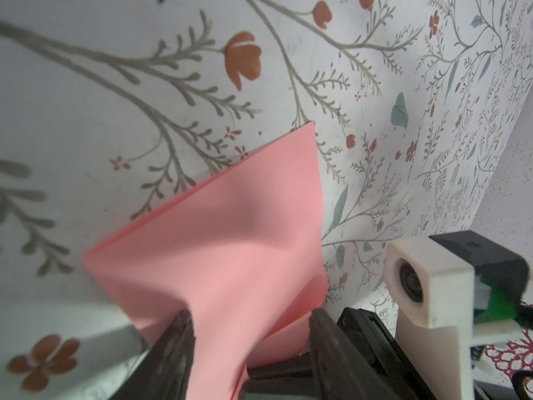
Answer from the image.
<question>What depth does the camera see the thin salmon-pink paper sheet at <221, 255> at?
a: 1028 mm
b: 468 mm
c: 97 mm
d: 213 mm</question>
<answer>c</answer>
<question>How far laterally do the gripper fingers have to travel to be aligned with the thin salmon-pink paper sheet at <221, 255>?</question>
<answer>left 13 mm</answer>
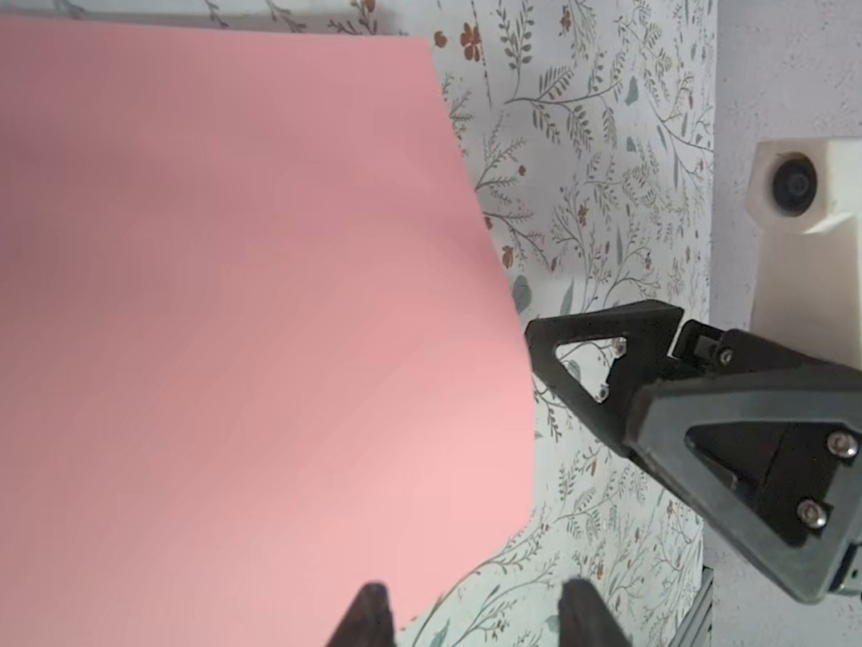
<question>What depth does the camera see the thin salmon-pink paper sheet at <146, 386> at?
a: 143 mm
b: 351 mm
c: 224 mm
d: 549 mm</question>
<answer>a</answer>
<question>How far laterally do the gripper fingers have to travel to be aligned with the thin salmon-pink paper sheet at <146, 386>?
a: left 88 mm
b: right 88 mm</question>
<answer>a</answer>
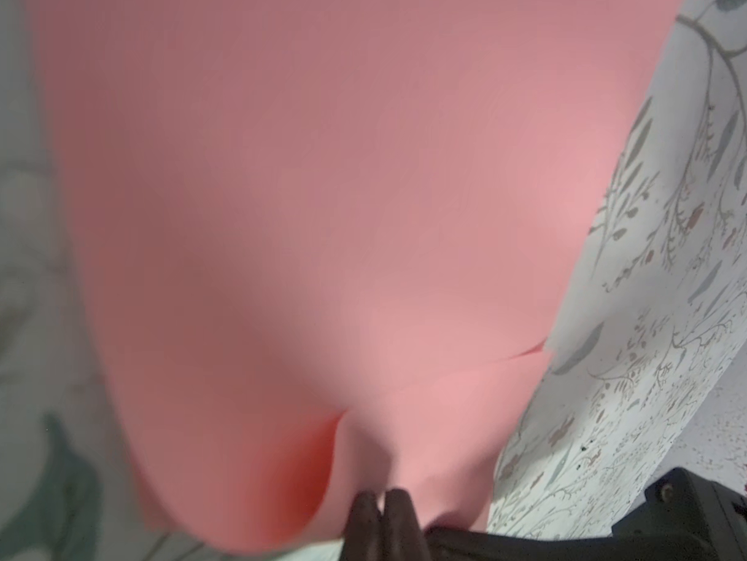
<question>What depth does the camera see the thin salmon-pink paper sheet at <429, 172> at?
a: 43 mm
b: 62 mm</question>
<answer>b</answer>
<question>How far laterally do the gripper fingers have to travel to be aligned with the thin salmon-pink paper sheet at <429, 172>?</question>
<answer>right 7 mm</answer>
